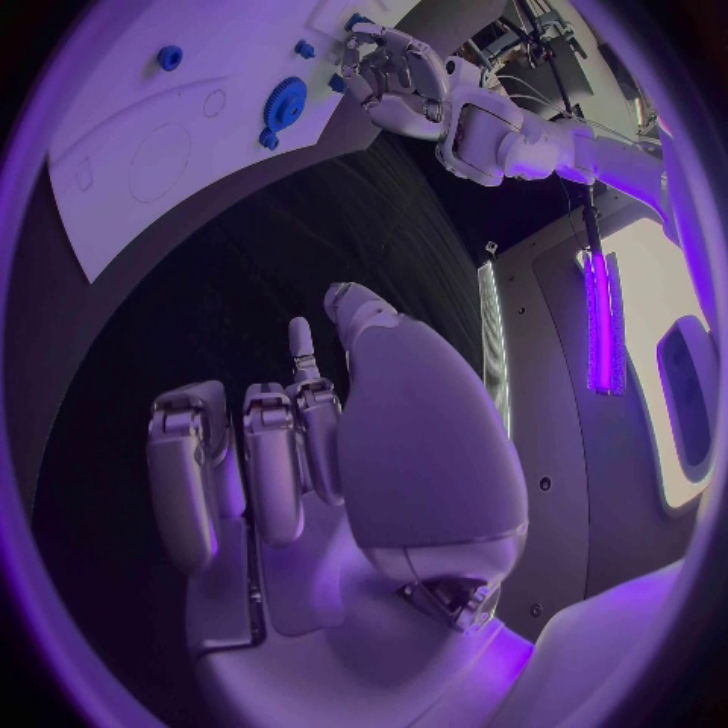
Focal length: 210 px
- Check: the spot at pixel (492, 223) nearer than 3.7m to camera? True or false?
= True.
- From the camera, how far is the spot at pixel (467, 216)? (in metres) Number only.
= 2.368
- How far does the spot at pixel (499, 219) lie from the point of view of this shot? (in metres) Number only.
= 2.159
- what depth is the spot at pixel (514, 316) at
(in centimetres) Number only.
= 180.2
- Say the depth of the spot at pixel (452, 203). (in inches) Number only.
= 92.6
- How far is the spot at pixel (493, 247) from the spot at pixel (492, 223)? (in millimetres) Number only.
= 315
